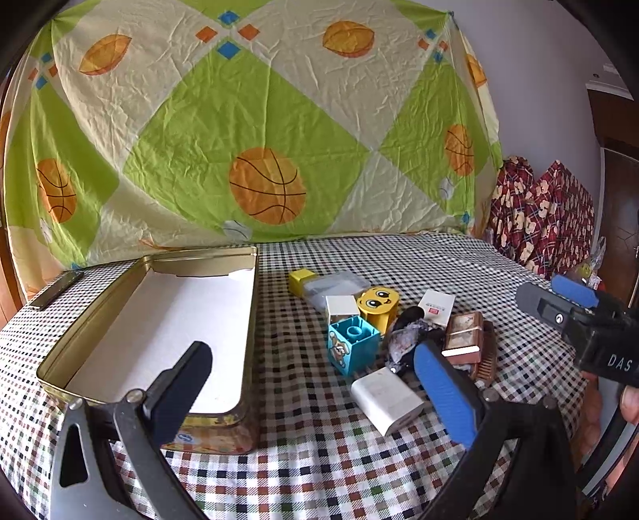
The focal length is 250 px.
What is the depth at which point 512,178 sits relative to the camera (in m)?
0.63

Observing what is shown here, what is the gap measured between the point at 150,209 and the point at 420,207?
0.65 meters

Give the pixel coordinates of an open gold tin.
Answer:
(51,361)

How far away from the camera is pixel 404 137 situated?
49.6cm

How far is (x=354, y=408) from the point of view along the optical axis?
166mm

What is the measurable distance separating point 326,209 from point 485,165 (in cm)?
62.5

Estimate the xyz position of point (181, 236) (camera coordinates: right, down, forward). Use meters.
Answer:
(-0.284, -0.079, 0.470)

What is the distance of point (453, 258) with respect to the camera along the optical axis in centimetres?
46.4

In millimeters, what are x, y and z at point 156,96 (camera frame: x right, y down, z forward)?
(-303, -343, 307)

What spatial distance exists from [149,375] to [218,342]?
80 mm

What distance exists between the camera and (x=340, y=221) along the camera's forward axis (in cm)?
53.7

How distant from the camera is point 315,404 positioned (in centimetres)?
16.9

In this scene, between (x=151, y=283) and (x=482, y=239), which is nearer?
(x=151, y=283)

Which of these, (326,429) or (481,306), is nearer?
(326,429)

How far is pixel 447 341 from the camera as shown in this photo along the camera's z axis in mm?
211

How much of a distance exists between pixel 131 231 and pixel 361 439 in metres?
0.55

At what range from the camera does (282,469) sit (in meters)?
0.12

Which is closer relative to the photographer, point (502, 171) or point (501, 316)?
point (501, 316)
